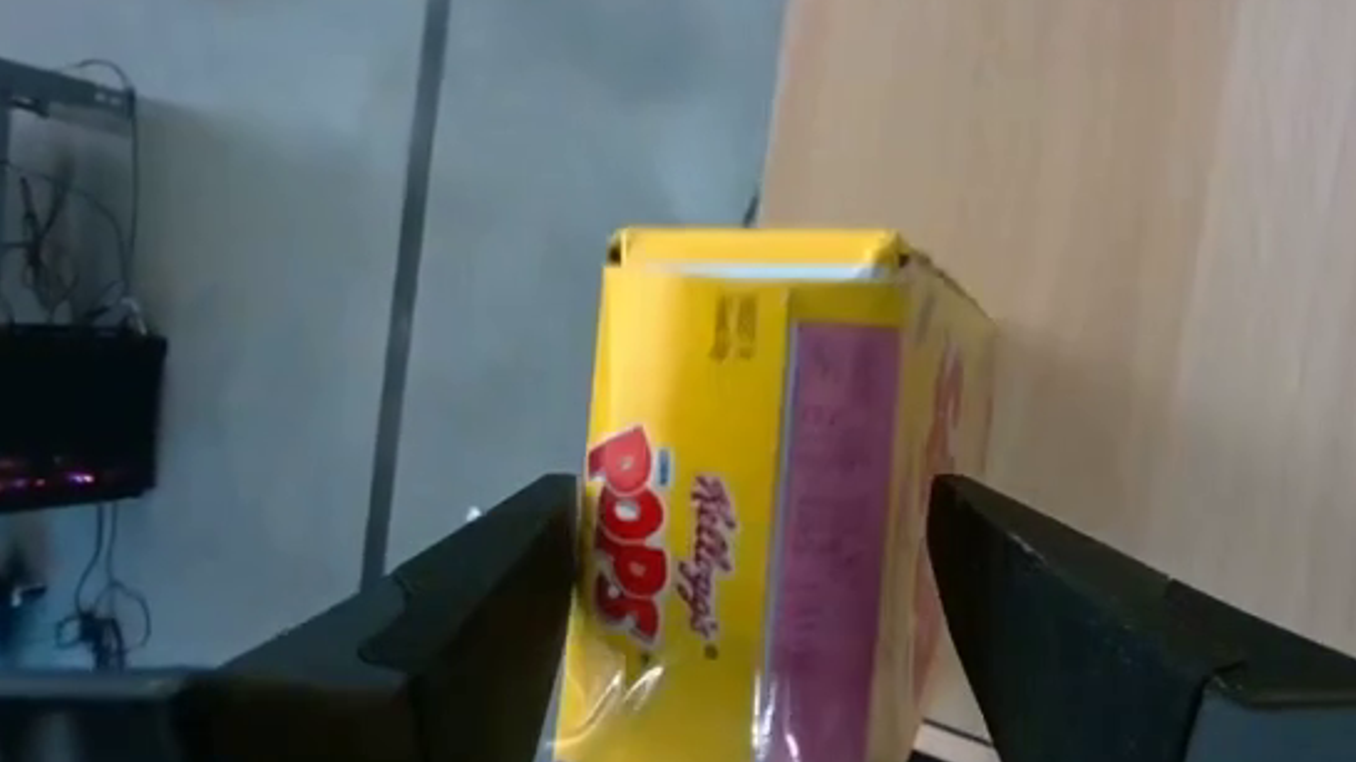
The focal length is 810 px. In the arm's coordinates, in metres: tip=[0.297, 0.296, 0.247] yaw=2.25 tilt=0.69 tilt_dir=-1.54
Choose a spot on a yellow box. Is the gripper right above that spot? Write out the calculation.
Yellow box: pixel (793, 371)
Spot straight below the gripper: (765, 514)
Error right in the picture: about 0.015 m
Error up in the picture: about 0.019 m
Picture right, in the arm's axes = (cos(yaw), sin(yaw)) = (cos(2.25), sin(2.25)) = (-0.628, 0.778)
Picture up, in the arm's axes = (-sin(yaw), cos(yaw)) = (-0.778, -0.628)
Move = error right * picture right + error up * picture up = 0.015 * (-0.628, 0.778) + 0.019 * (-0.778, -0.628) = (-0.024, 0.000) m
Target = tip + move = (0.297, 0.296) + (-0.024, 0.000) = (0.273, 0.296) m
Distance to move = sqrt((-0.024)^2 + 0.000^2) = 0.024 m
Lined up (within 0.02 m)? 0.024 >= 0.02, so no
